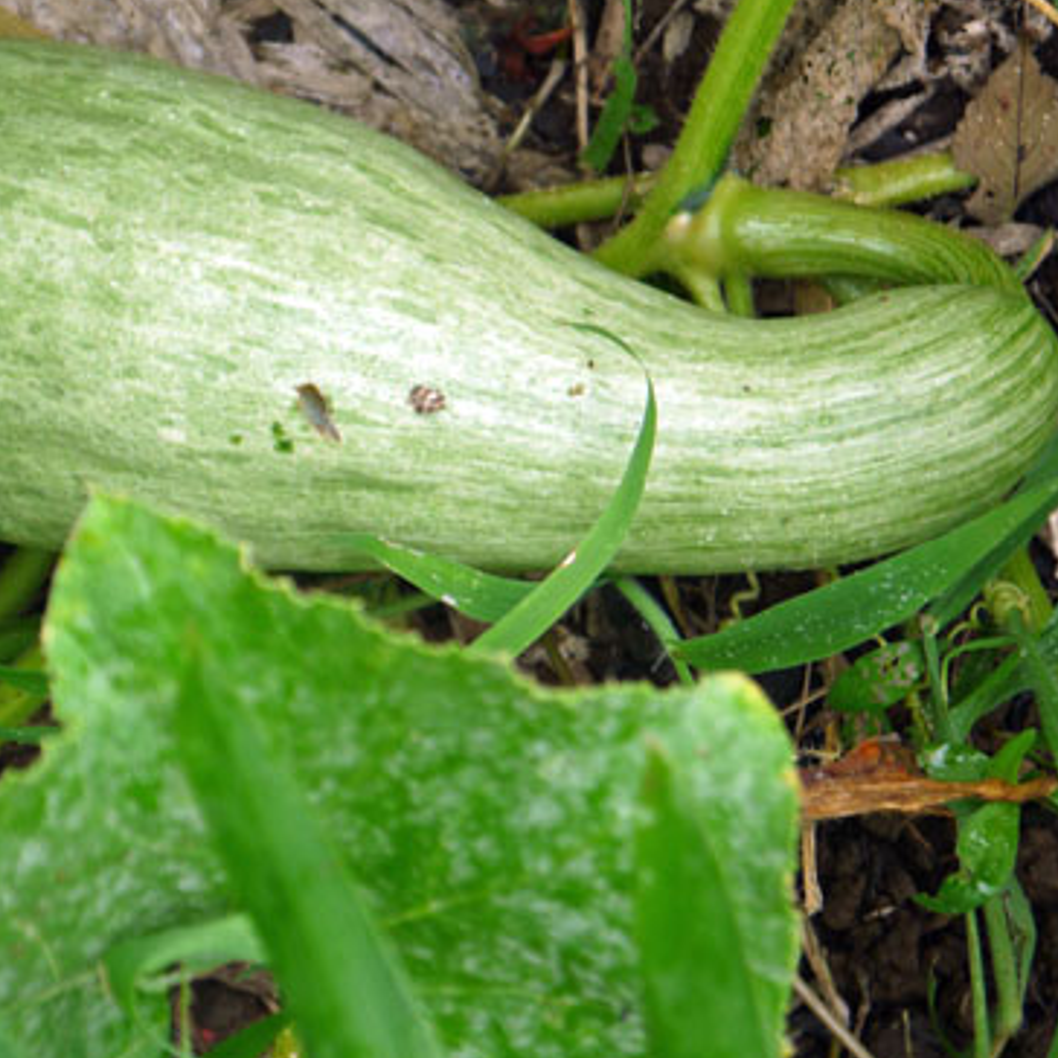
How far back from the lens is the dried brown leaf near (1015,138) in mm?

Close to 628 mm.

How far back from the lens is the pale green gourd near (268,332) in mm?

Close to 539 mm.

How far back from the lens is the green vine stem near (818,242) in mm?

Close to 604 mm.

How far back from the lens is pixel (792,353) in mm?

Close to 572 mm.

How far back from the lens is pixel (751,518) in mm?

Close to 568 mm.

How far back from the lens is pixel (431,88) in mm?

Close to 651 mm.

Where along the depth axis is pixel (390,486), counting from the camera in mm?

It's roughly 551 mm from the lens.

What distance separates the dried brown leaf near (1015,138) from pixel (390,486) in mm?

About 182 mm apart.

